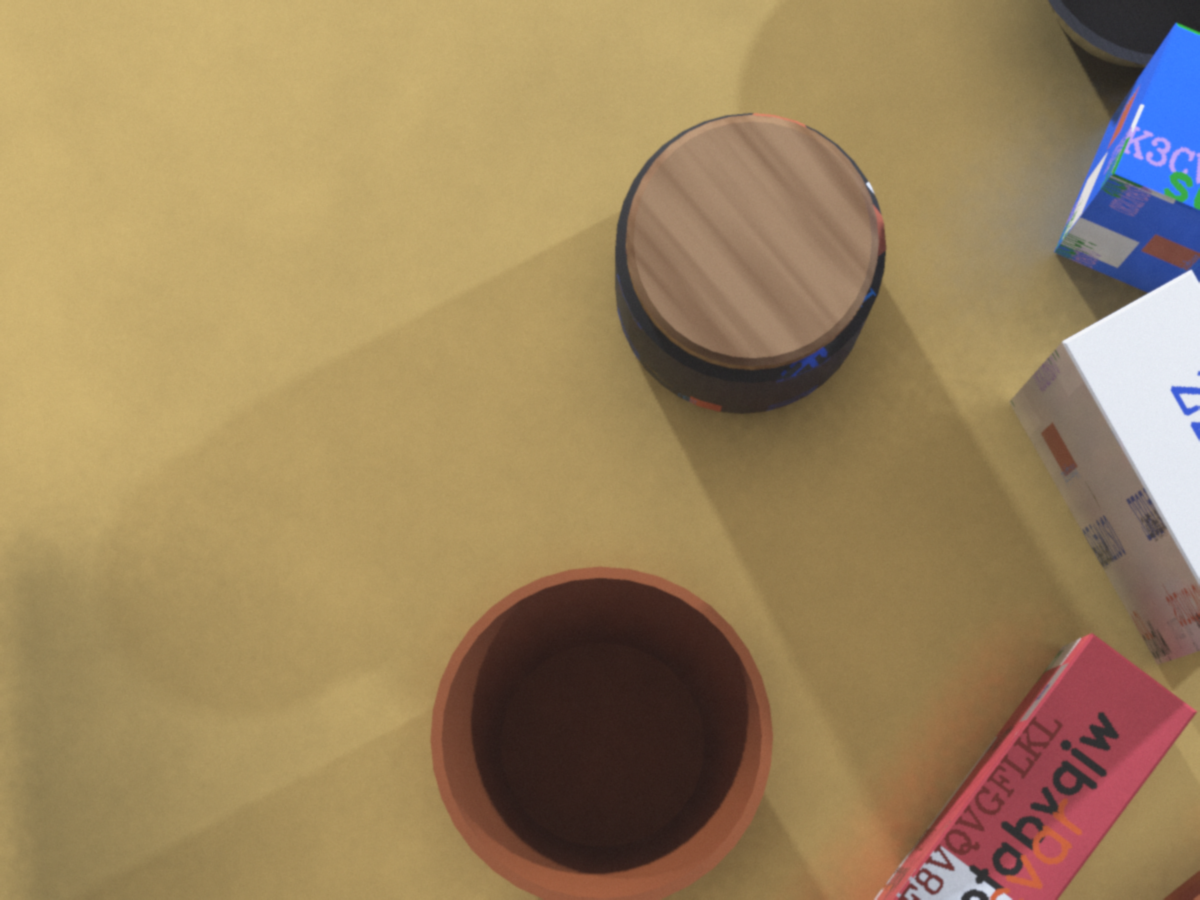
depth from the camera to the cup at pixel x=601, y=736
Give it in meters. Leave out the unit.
1.58

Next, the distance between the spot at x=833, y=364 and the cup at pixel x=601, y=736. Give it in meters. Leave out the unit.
0.13

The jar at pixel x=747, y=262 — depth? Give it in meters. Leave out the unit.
1.46

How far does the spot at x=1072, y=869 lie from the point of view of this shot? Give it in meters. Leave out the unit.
1.48

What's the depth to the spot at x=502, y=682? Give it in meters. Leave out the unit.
1.55

